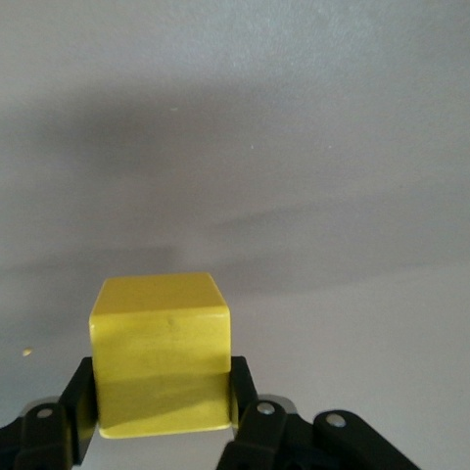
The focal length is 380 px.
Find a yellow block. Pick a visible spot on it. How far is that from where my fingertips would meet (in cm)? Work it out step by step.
Where the fingertips would meet: at (164, 374), depth ≈ 16.4 cm
Yellow block: at (160, 328), depth ≈ 12.9 cm
Ahead = object depth - fingertip depth = 12.9 - 16.4 = -3.5 cm
Right of the fingertips ≈ 0.1 cm
Down from the fingertips ≈ -2.9 cm
Total distance = √(ahead² + right² + down²) = √((-3.5)² + 0.1² + (-2.9)²) = 4.5 cm
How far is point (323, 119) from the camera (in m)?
0.20
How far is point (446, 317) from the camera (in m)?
0.24
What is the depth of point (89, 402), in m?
0.14
